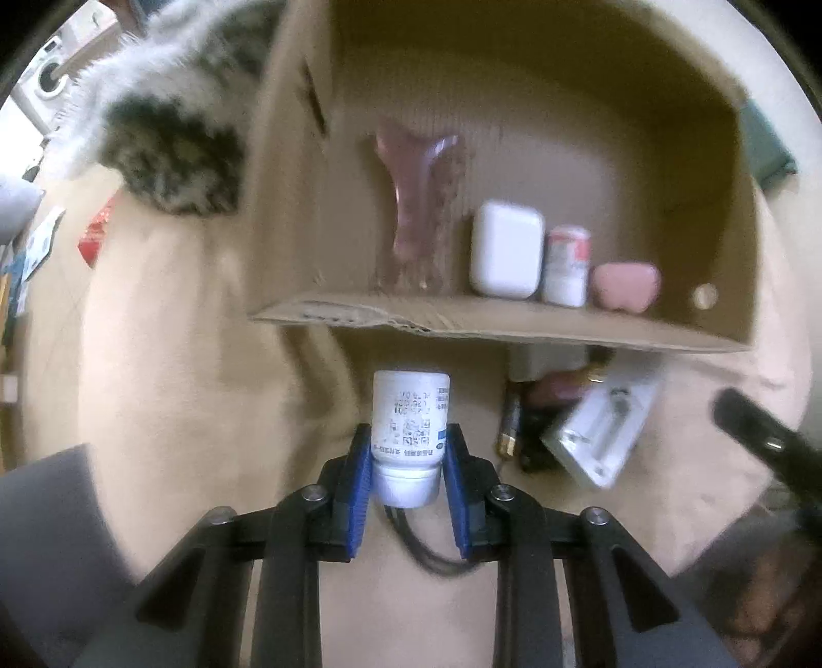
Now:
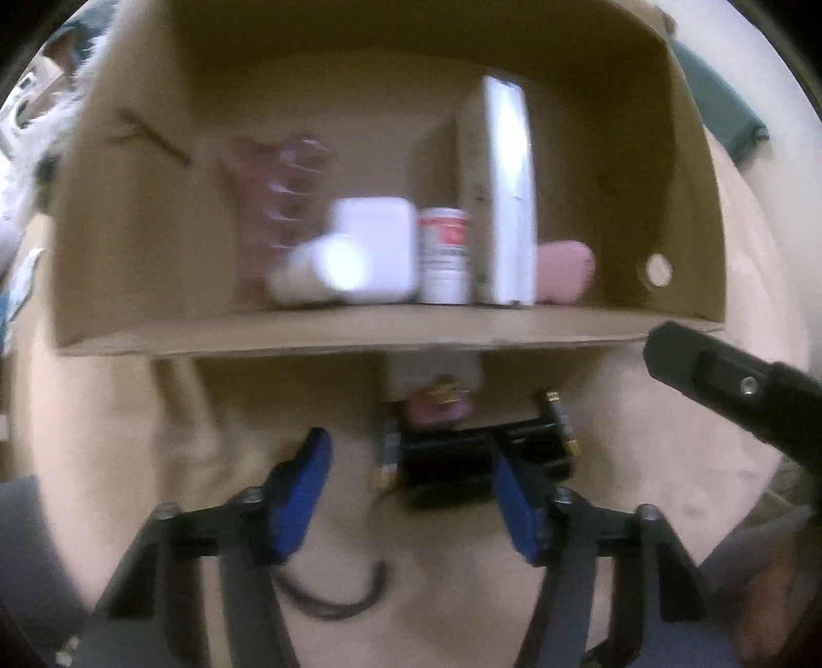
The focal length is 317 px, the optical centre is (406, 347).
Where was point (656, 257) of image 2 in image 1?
[706, 286]
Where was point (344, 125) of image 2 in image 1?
[483, 132]
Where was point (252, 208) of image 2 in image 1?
[402, 193]
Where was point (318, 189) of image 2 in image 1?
[458, 186]
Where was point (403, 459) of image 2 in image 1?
[522, 430]
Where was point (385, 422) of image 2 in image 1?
[512, 397]
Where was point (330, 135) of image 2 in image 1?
[470, 138]
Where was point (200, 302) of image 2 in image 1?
[336, 275]
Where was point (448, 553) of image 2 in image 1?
hidden
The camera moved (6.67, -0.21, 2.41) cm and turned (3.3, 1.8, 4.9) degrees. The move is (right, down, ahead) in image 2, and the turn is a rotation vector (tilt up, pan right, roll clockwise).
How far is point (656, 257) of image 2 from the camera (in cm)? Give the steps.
In image 1: (706, 286)
Lens distortion: too large to triangulate
Depth ≈ 14.1 cm
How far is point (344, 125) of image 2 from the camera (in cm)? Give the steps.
In image 1: (483, 132)
Lens distortion: too large to triangulate
Depth ≈ 14.5 cm
